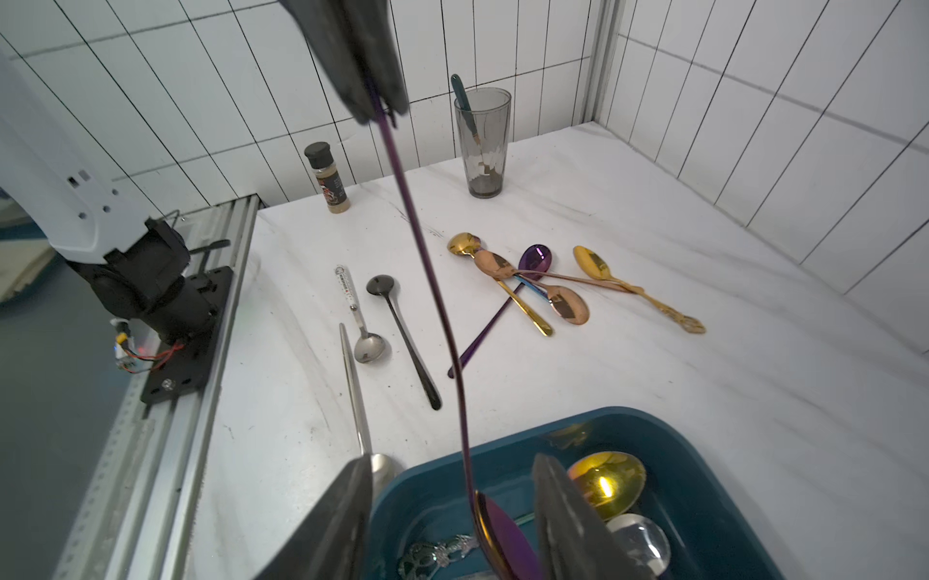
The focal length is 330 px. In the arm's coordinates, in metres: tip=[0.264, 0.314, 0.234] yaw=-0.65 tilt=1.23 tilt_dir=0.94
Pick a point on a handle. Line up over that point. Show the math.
Handle: pixel (537, 319)
Going straight down, the gripper lands at: (470, 567)
Gap right in the picture ~ 0.087 m
Gap up in the picture ~ 0.217 m
Picture right, in the arm's axes = (cos(yaw), sin(yaw)) = (cos(-0.65), sin(-0.65)) = (0.796, -0.605)
Picture up, in the arm's axes = (-sin(yaw), cos(yaw)) = (0.605, 0.796)
Move = gap right * picture right + gap up * picture up = 0.087 * (0.796, -0.605) + 0.217 * (0.605, 0.796) = (0.201, 0.120) m
New position = tip + move = (0.264, 0.314) + (0.201, 0.120) = (0.465, 0.434) m
Length of the move = sqrt(0.201**2 + 0.120**2) = 0.234 m
Lined up before the move (within 0.02 m)? 0.234 >= 0.02, so no
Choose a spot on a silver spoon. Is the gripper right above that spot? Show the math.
Silver spoon: pixel (372, 345)
Going straight down, the gripper lands at: (470, 567)
Gap right in the picture ~ -0.108 m
Gap up in the picture ~ 0.190 m
Picture right, in the arm's axes = (cos(yaw), sin(yaw)) = (cos(-0.65), sin(-0.65)) = (0.796, -0.605)
Picture up, in the arm's axes = (-sin(yaw), cos(yaw)) = (0.605, 0.796)
Move = gap right * picture right + gap up * picture up = -0.108 * (0.796, -0.605) + 0.190 * (0.605, 0.796) = (0.029, 0.217) m
New position = tip + move = (0.264, 0.314) + (0.029, 0.217) = (0.293, 0.531) m
Length of the move = sqrt(0.029**2 + 0.217**2) = 0.219 m
Lined up (within 0.02 m)? 0.219 >= 0.02, so no
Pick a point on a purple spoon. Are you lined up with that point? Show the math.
Purple spoon: pixel (537, 256)
Going straight down, the gripper lands at: (470, 567)
Gap right in the picture ~ 0.098 m
Gap up in the picture ~ 0.298 m
Picture right, in the arm's axes = (cos(yaw), sin(yaw)) = (cos(-0.65), sin(-0.65)) = (0.796, -0.605)
Picture up, in the arm's axes = (-sin(yaw), cos(yaw)) = (0.605, 0.796)
Move = gap right * picture right + gap up * picture up = 0.098 * (0.796, -0.605) + 0.298 * (0.605, 0.796) = (0.258, 0.178) m
New position = tip + move = (0.264, 0.314) + (0.258, 0.178) = (0.522, 0.492) m
Length of the move = sqrt(0.258**2 + 0.178**2) = 0.313 m
Lined up (within 0.02 m)? 0.313 >= 0.02, so no
